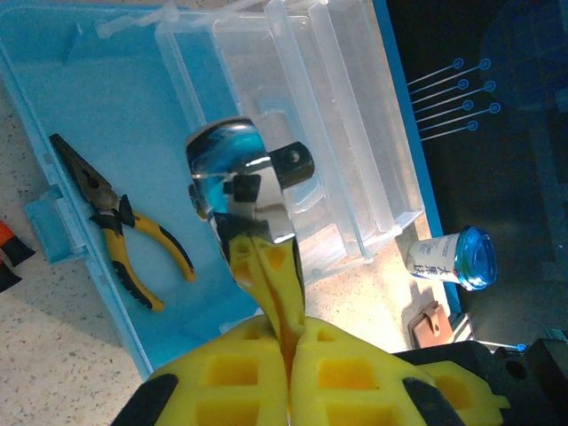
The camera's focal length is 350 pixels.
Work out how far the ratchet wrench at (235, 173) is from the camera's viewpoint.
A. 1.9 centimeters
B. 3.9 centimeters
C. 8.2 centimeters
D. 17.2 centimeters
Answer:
C
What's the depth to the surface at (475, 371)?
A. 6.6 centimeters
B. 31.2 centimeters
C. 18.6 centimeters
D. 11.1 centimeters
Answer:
D
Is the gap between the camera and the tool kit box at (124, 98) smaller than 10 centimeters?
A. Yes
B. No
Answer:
B
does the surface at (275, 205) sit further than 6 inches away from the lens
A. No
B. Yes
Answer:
A
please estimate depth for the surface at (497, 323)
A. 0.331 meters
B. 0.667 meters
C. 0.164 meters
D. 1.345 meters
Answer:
B
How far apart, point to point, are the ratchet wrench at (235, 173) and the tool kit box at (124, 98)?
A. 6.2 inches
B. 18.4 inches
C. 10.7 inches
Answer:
C
